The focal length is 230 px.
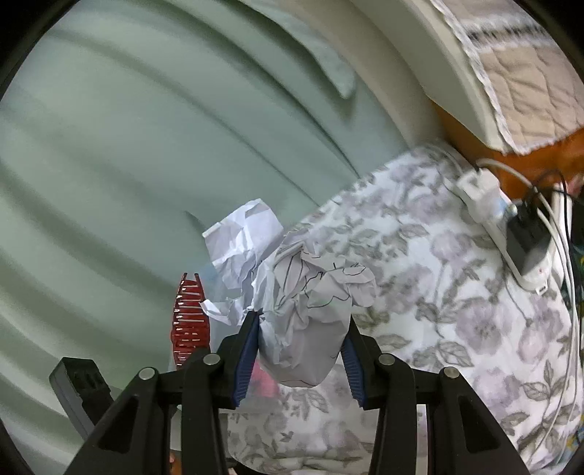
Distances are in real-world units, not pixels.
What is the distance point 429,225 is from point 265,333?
0.988ft

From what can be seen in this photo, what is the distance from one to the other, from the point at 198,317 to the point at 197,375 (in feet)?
0.51

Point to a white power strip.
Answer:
(504, 219)

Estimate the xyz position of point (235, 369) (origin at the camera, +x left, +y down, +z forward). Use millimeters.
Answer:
(22, 41, 72)

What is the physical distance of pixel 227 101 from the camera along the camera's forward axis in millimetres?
280

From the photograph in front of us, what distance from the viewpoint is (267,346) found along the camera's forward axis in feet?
0.33

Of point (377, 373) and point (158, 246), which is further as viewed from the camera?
point (158, 246)

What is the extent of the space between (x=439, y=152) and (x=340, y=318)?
16.12 inches

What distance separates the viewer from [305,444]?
25.8 centimetres

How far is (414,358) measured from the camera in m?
0.23

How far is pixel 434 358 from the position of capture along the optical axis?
20.6 centimetres

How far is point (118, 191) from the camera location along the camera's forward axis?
15.69 inches

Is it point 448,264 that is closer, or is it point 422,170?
point 448,264

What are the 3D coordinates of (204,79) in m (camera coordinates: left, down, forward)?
(0.139, -0.272, 0.241)

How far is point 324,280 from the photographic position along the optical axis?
0.10m

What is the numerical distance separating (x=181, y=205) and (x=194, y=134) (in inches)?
7.44

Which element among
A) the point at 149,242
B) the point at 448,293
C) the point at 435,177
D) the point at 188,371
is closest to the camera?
the point at 188,371

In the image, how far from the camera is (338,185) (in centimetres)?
45.9
